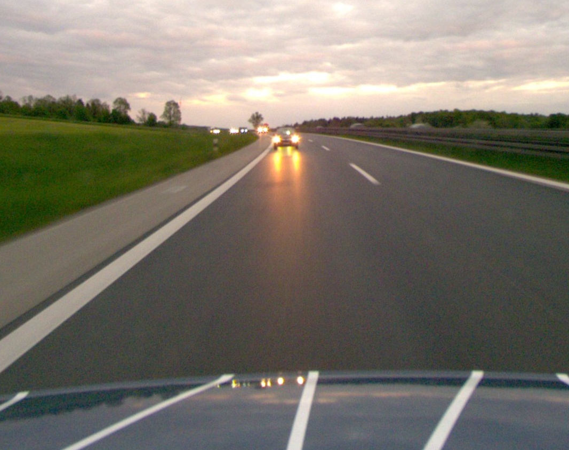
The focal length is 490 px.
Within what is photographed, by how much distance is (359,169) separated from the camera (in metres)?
17.6

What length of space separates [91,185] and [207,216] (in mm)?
4436

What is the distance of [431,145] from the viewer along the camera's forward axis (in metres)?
25.7

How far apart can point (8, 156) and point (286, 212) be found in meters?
10.1

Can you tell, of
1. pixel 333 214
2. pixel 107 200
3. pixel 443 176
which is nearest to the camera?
pixel 333 214

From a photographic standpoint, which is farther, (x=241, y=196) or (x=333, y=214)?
(x=241, y=196)

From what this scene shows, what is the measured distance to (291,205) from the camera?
1024 cm

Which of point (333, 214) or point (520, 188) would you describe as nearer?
point (333, 214)

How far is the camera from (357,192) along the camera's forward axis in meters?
11.8

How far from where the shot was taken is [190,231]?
323 inches

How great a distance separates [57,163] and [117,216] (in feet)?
24.2

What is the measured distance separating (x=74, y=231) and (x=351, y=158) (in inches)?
625

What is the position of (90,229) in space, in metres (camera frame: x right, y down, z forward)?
(-3.28, 0.02, 8.70)

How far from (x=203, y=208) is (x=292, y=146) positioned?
23.3 m

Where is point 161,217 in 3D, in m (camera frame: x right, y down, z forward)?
(-2.31, -0.20, 9.53)

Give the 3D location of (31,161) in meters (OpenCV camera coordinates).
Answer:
(-7.04, -1.85, 13.96)

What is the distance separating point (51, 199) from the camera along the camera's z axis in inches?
389

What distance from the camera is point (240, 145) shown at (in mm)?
37373

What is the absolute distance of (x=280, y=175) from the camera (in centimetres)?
1619

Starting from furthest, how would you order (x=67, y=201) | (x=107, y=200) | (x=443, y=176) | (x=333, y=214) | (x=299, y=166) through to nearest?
(x=299, y=166), (x=443, y=176), (x=107, y=200), (x=67, y=201), (x=333, y=214)

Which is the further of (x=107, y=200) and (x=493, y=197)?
(x=107, y=200)

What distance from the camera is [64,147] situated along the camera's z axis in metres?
18.9

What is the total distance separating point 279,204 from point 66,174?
752 cm
